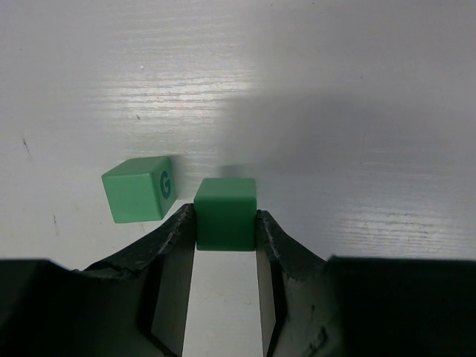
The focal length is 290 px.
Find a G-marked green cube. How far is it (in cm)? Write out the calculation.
Pixel: (139, 190)
Edges: (106, 195), (174, 185)
Size in the image = √((174 − 106)² + (195 − 185)²) = 69 px
Physical size ≈ 3.9 cm
Depth = focal length × physical size / size in the image = 290 × 3.9 / 69 = 16.4 cm
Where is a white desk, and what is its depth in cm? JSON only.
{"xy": [335, 97], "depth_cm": 16.0}
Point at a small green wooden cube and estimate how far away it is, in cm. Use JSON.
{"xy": [225, 201], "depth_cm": 14.1}
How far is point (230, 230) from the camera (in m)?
0.144
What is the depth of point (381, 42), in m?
0.149
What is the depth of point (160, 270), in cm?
8.0
